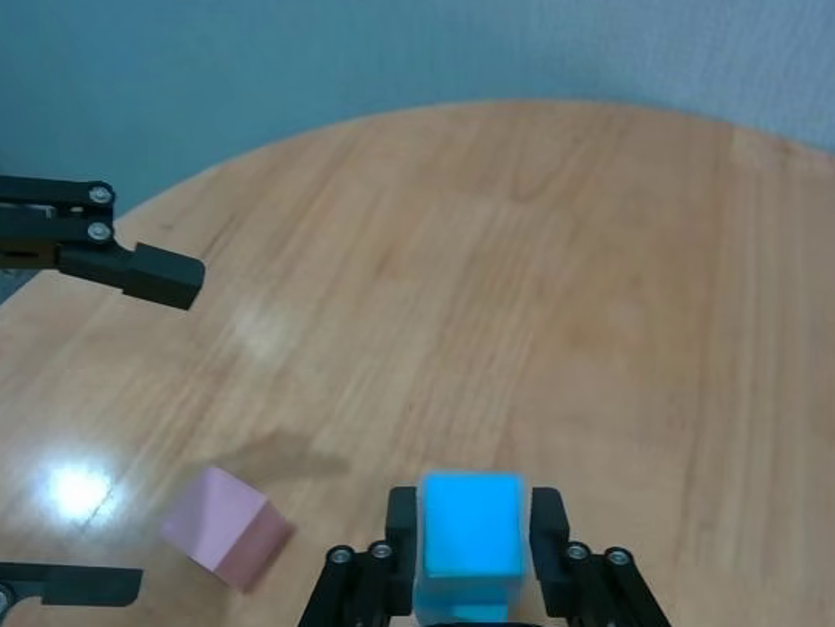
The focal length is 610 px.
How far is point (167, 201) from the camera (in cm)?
37.8
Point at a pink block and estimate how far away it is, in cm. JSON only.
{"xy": [223, 522], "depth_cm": 21.6}
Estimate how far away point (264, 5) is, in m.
0.54
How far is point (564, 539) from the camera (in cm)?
14.8
